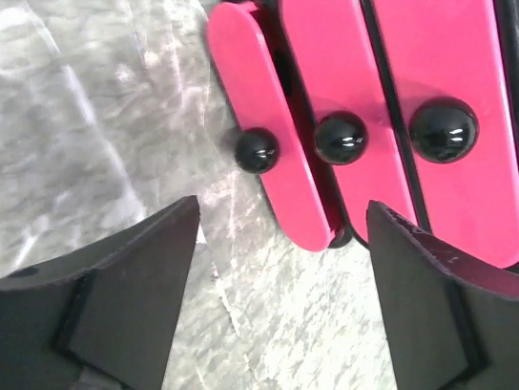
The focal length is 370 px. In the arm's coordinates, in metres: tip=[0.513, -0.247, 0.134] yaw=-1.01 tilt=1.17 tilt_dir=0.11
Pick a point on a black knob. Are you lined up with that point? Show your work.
Black knob: at (342, 139)
Spot straight below the gripper: (153, 202)
Offset right in the picture ≈ 0.053 m
Offset up in the picture ≈ 0.035 m
Picture right, in the arm's axes = (cos(yaw), sin(yaw)) = (cos(-1.01), sin(-1.01)) = (0.532, -0.847)
Picture up, in the arm's axes = (-sin(yaw), cos(yaw)) = (0.847, 0.532)
Move = offset right × picture right + offset up × picture up = 0.053 × (0.532, -0.847) + 0.035 × (0.847, 0.532) = (0.058, -0.026) m
New position = tip + move = (0.513, -0.247) + (0.058, -0.026) = (0.571, -0.273) m
Distance to move = √(0.058² + (-0.026)²) = 0.064 m
Lined up (within 0.02 m)? 0.064 ≥ 0.02, so no
